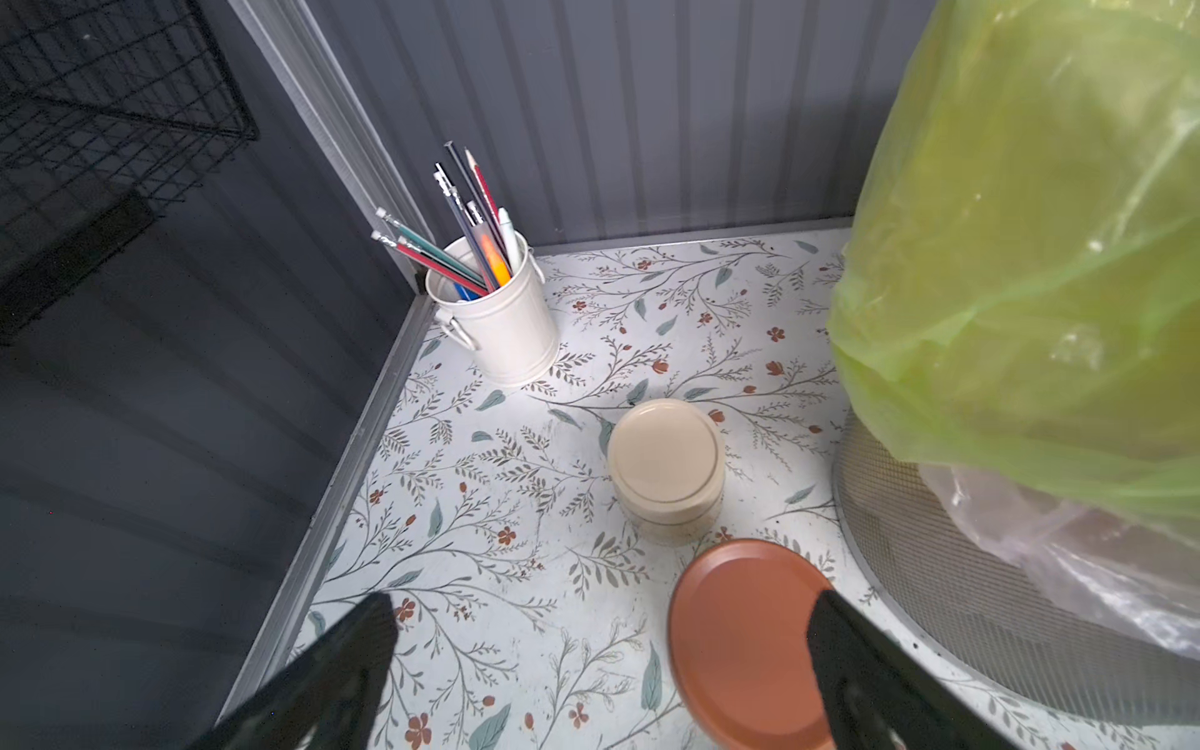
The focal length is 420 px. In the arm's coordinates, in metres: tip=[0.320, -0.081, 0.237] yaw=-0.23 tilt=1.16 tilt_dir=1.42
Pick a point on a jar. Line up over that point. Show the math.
Jar: pixel (668, 463)
Going straight down, the gripper lands at: (661, 694)
Gap right in the image ≈ 0.020 m
Gap up in the image ≈ 0.112 m
Image right, in the arm's axes = (cos(yaw), sin(yaw)) = (cos(-0.23), sin(-0.23)) = (0.974, -0.228)
Image up, in the arm's axes = (-sin(yaw), cos(yaw)) = (0.228, 0.974)
Move = gap right * image right + gap up * image up = 0.020 * (0.974, -0.228) + 0.112 * (0.228, 0.974) = (0.045, 0.105) m
Target = tip + move = (0.320, -0.081) + (0.045, 0.105) = (0.365, 0.024) m
Distance to move = sqrt(0.045^2 + 0.105^2) = 0.114 m
Lined up before moving (within 0.02 m)? 0.114 >= 0.02, so no
